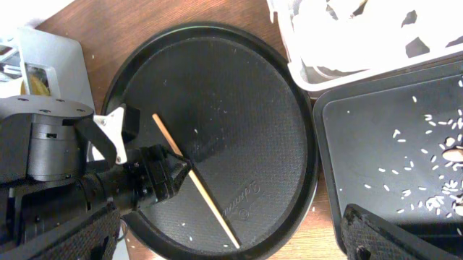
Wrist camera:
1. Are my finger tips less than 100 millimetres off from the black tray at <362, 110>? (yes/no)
No.
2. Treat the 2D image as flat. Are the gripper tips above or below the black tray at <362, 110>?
Below.
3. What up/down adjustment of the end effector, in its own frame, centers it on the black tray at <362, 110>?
Down 21 millimetres.
